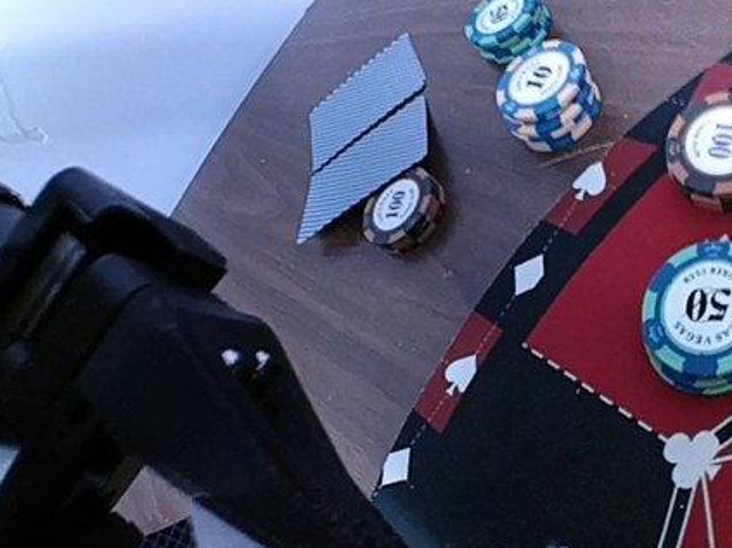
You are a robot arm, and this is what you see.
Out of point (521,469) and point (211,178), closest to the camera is point (521,469).
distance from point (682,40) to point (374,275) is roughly 167 mm
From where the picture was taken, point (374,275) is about 264 mm away.
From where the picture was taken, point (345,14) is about 427 mm away.
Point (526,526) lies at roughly 160 mm from the camera.
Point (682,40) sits 197 mm from the camera.
